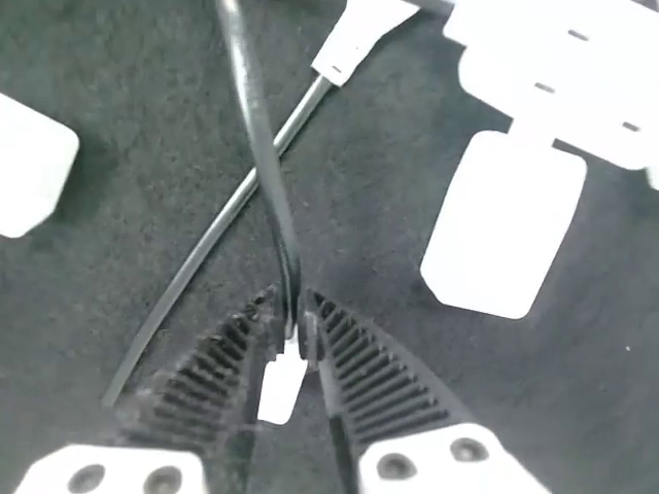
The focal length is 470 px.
Seen from the camera, which is farther off, the rounded block at pixel (x=505, y=237) or the small white plug? Tell me briefly.
The small white plug is more distant.
Set the gripper width for the rounded block at pixel (x=505, y=237): how wide is it? Answer in centimetres. Roughly is fine. Tell me briefly.
4 centimeters wide.
So how far away from us is the corner block at pixel (x=31, y=166) in this picture? Answer in centimetres. Roughly is fine. Tell me briefly.
The depth is 13 centimeters.
